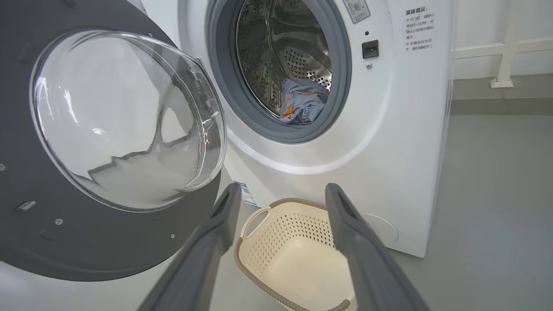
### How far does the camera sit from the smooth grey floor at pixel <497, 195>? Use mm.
about 501 mm

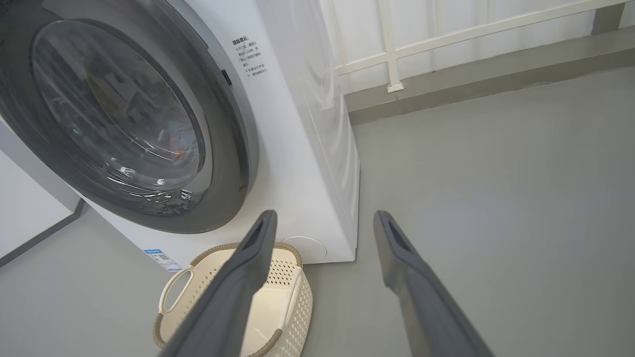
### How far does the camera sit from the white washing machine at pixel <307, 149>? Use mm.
about 362 mm

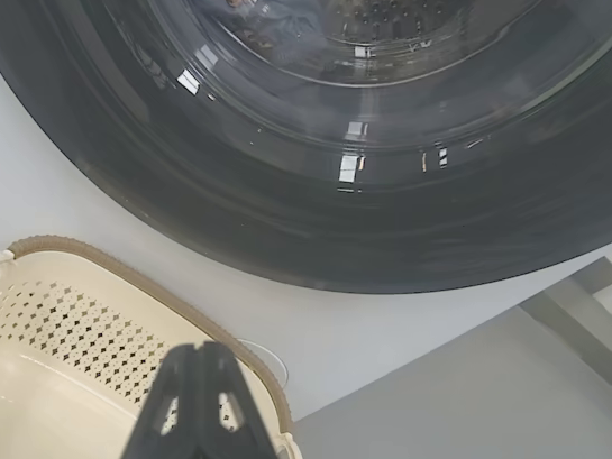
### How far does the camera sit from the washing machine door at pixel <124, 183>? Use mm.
about 344 mm

